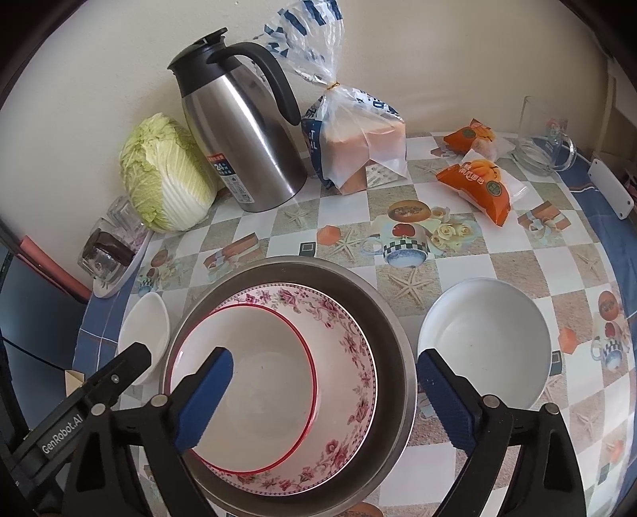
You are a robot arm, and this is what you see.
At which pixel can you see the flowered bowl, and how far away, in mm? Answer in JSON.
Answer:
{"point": [350, 346], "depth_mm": 184}
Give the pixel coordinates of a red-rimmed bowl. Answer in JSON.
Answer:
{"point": [255, 374]}
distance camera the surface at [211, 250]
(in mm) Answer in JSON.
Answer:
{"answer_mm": 351}
